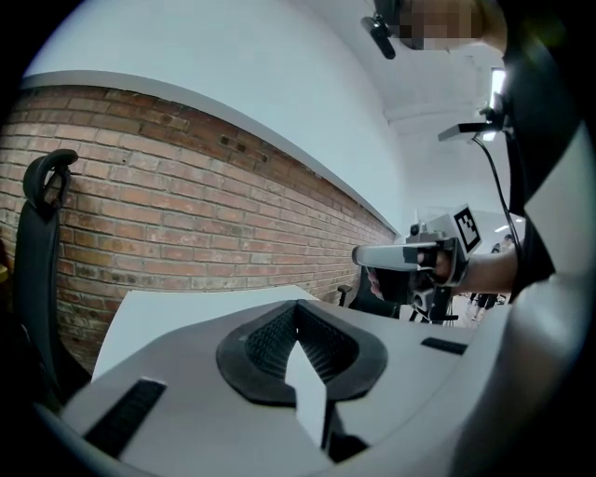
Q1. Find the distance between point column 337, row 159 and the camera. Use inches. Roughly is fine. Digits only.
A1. 29

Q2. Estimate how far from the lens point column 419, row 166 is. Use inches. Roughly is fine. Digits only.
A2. 93

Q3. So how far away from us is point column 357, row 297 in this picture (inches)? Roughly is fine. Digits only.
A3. 50

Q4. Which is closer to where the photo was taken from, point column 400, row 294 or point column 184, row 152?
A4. point column 400, row 294

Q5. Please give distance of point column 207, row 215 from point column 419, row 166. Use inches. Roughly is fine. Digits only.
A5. 153

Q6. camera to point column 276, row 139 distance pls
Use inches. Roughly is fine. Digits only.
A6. 20

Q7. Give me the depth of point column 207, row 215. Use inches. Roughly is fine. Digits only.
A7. 19

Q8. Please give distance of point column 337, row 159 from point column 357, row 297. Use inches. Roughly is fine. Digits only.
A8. 48

